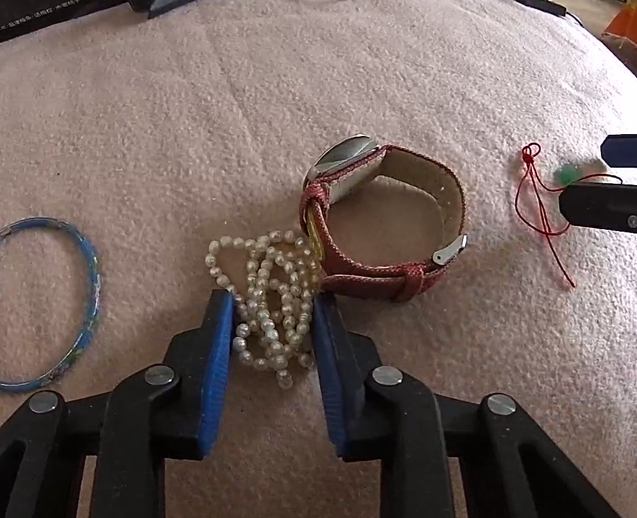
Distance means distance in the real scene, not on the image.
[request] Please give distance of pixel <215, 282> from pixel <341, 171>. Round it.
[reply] 6 cm
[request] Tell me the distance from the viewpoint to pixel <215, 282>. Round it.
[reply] Around 12 cm.
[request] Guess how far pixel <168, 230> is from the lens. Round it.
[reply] The depth is 13 cm.
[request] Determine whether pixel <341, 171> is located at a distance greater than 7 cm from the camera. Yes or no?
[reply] Yes
